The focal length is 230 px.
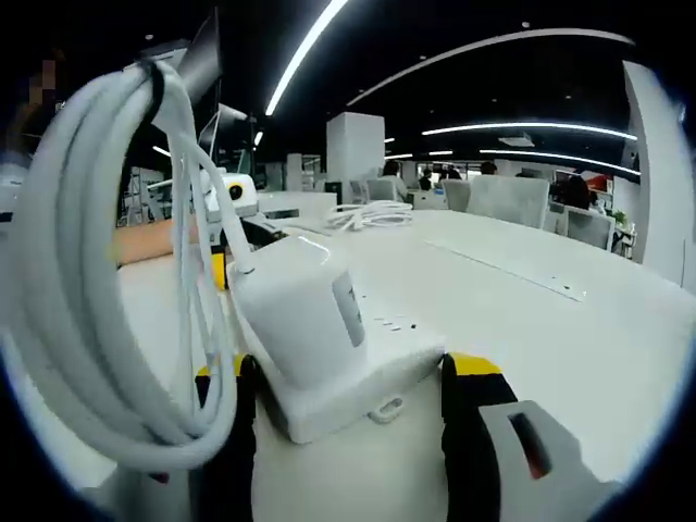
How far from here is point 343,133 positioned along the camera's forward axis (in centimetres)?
445.6

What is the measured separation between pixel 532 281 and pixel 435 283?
0.476ft

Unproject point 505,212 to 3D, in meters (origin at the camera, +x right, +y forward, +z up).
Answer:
(0.752, 0.898, 0.223)

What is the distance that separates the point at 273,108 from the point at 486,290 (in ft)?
17.42

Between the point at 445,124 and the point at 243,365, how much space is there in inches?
220.97

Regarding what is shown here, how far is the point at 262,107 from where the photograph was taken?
397.7 cm

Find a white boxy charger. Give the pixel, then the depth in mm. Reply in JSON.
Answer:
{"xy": [299, 315], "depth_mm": 69}

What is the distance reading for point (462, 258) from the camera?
0.32 m

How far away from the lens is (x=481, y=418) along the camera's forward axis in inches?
2.06

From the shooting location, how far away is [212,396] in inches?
2.41

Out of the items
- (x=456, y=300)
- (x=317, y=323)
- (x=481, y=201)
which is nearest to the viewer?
(x=317, y=323)

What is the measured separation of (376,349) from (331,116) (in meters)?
5.96

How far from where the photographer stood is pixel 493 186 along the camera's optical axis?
96.3 cm

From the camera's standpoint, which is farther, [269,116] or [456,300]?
[269,116]

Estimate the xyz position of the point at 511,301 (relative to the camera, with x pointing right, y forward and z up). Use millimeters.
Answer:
(167, 188, -44)

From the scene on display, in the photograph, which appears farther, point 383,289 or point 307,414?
point 383,289

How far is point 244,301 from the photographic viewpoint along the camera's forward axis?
0.205 ft

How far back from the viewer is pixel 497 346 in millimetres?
132
